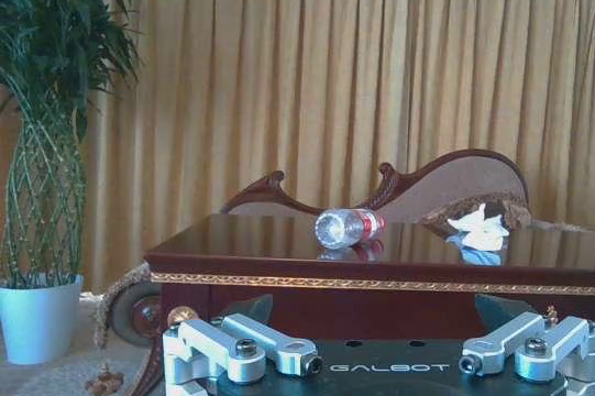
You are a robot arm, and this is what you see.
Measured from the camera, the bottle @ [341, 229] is 0.678 metres away.
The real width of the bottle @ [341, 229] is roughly 0.059 metres.
